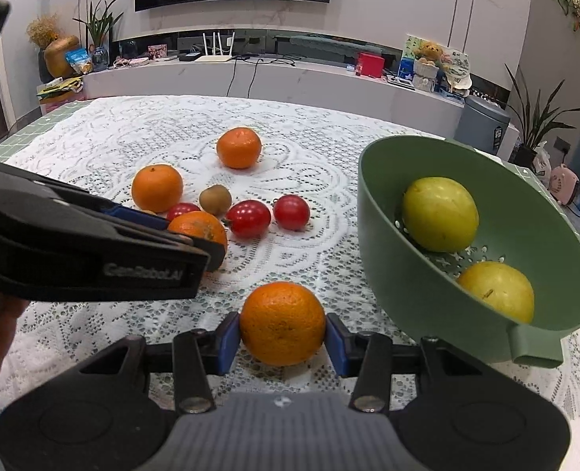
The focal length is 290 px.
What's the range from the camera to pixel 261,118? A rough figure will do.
Estimated at 17 in.
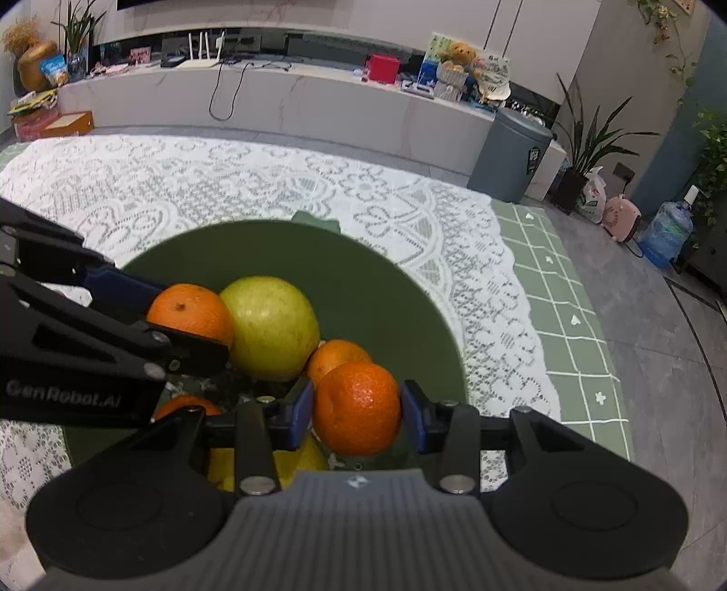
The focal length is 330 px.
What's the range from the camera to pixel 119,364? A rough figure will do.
Estimated at 3 in.
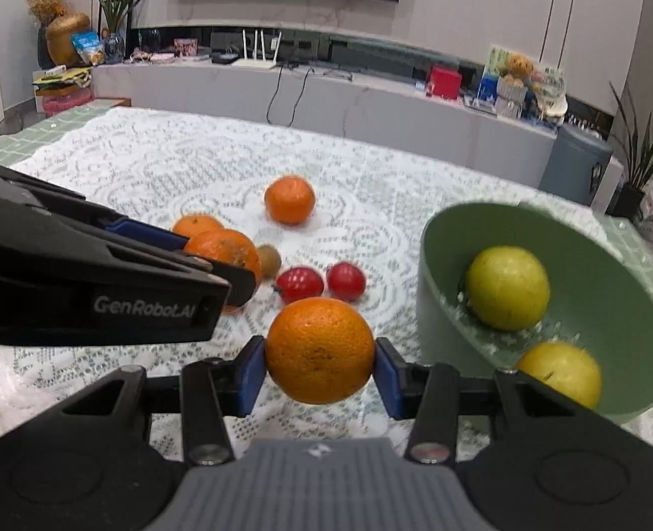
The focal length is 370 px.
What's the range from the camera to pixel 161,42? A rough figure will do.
Estimated at 71 in.
